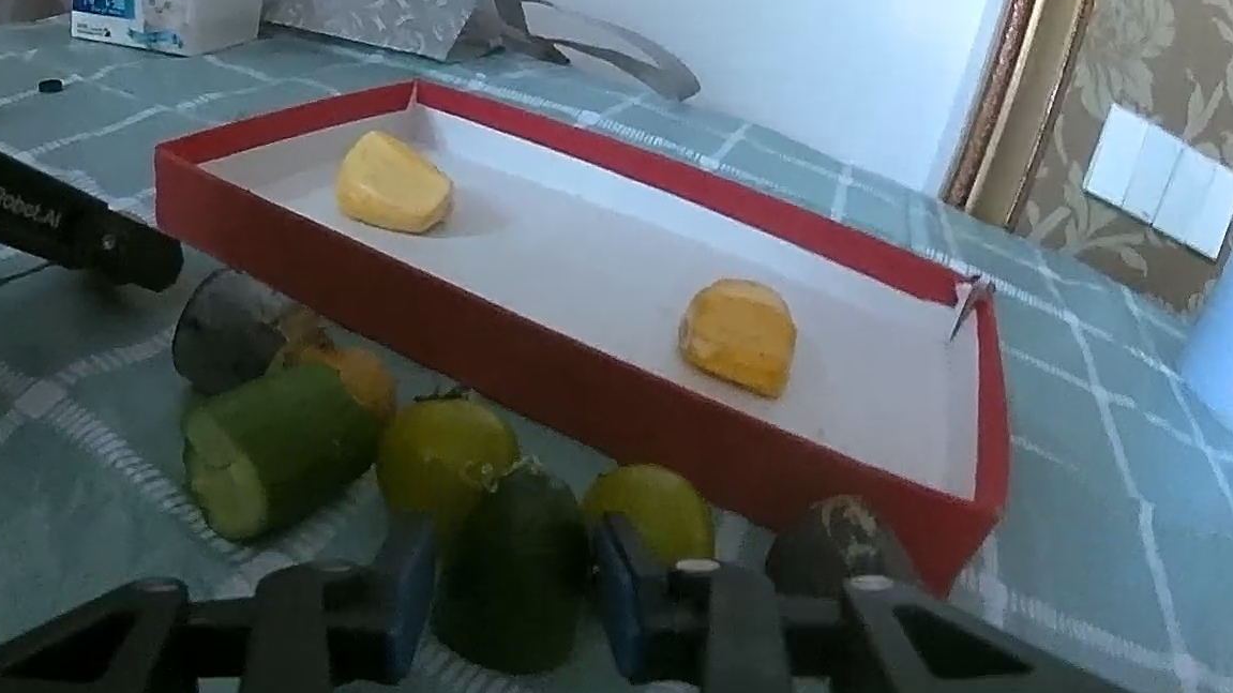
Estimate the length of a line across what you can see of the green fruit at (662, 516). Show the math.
True size: about 3.1 cm
Endpoints: (597, 480), (714, 544)
Apparent size = sqrt((714 - 597)^2 + (544 - 480)^2) = 133 px
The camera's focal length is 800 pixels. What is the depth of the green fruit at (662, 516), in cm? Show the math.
Depth = focal length * true size / apparent size = 800 * 3.1 / 133 = 18.6 cm
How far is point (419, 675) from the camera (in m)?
0.16
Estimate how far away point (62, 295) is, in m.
0.25
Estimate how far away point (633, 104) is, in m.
0.62
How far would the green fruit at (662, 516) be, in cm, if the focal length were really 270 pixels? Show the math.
Depth = focal length * true size / apparent size = 270 * 3.1 / 133 = 6.3 cm
